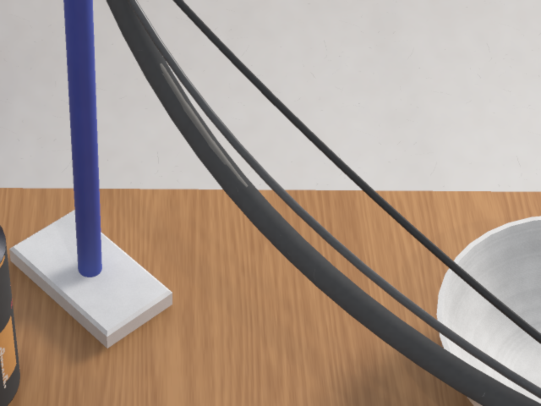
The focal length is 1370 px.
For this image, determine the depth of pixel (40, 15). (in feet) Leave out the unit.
8.3
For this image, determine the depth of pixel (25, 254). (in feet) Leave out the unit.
2.8
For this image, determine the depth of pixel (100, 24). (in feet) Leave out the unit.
8.3
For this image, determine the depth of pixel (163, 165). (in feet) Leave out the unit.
7.5
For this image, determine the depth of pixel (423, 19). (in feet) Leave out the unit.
8.6
